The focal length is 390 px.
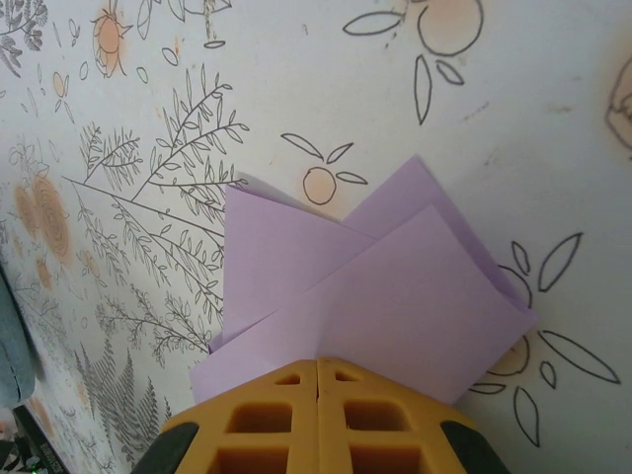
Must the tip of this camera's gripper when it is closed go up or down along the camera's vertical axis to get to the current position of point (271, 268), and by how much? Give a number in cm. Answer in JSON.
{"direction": "up", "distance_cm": 2.6}

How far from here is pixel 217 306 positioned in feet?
0.383

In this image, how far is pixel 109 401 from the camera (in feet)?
0.702

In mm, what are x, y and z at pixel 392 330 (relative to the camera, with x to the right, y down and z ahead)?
(15, 19, 77)

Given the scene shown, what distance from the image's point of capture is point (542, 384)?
6.1 cm

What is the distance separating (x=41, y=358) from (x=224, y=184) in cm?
29.5

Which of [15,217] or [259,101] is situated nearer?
[259,101]

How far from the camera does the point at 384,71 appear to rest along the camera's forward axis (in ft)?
0.213

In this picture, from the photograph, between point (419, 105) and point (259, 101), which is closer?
point (419, 105)

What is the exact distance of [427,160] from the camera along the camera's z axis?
0.211 ft

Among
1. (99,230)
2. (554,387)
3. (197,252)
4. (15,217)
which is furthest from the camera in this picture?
(15,217)

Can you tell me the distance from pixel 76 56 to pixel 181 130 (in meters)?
0.065

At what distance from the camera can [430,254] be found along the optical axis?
68 mm

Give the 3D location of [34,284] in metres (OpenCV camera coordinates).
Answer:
(-0.187, 0.032, 0.255)

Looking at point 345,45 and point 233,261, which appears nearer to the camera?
point 345,45

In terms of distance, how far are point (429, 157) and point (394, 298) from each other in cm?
2.7

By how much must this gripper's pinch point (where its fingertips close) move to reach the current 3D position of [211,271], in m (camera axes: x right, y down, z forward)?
(-0.031, -0.024, 0.020)

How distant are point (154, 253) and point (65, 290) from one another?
0.117 meters

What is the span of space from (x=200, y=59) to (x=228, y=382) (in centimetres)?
9.3

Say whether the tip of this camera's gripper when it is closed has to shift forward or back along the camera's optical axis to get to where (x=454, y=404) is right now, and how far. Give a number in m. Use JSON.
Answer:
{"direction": "back", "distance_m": 0.021}

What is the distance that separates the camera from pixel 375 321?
3.10 inches

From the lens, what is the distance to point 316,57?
0.239 feet

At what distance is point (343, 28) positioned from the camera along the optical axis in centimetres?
6.8

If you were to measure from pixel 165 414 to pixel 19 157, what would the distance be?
6.18 inches

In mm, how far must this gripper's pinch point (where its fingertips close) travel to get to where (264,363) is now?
20

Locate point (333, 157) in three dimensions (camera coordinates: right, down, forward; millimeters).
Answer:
(3, -15, 76)

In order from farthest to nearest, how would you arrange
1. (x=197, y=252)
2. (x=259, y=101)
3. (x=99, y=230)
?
(x=99, y=230) → (x=197, y=252) → (x=259, y=101)
